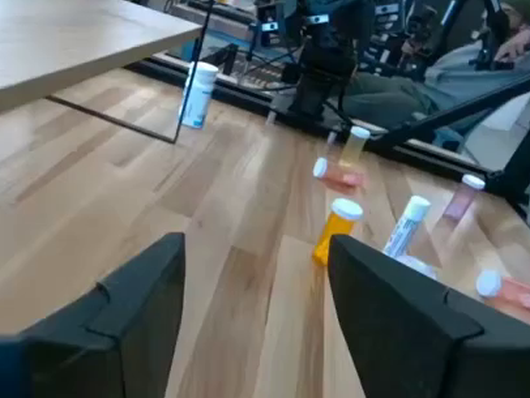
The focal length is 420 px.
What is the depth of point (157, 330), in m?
0.076
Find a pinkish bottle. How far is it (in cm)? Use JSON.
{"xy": [500, 287], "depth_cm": 42.0}
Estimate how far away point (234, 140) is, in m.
0.603
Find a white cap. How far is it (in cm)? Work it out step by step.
Location: (346, 208)
Opposite edges: (333, 202), (361, 216)
Span in the image = sqrt((361 - 333)^2 + (216 - 202)^2) = 31 px
Physical span ≈ 2.7 cm
Depth = focal length * physical span / span in the image = 420 * 2.7 / 31 = 36.6 cm
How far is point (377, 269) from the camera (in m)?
0.083
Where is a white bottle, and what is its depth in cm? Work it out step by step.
Location: (195, 98)
Opposite edges: (188, 126), (205, 63)
Span in the image = sqrt((205 - 188)^2 + (126 - 63)^2) = 65 px
Physical span ≈ 9.0 cm
Depth = focal length * physical span / span in the image = 420 * 9.0 / 65 = 58.2 cm
